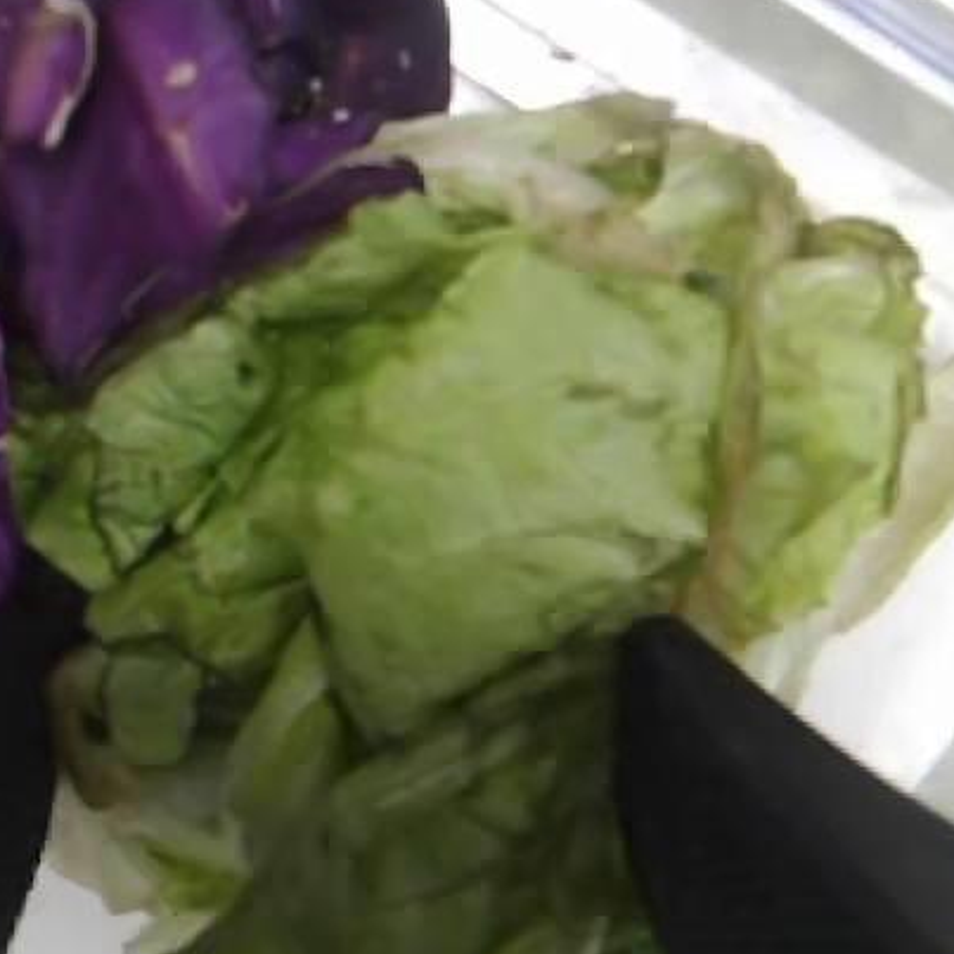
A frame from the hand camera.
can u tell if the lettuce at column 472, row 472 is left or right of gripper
My answer: right.
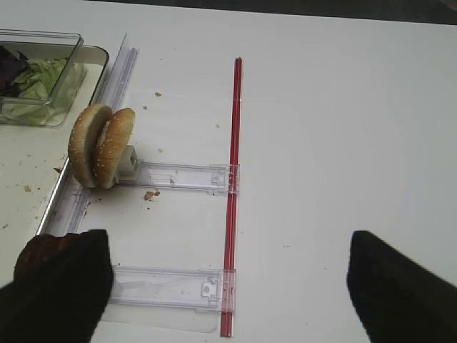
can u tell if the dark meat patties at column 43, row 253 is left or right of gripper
My answer: left.
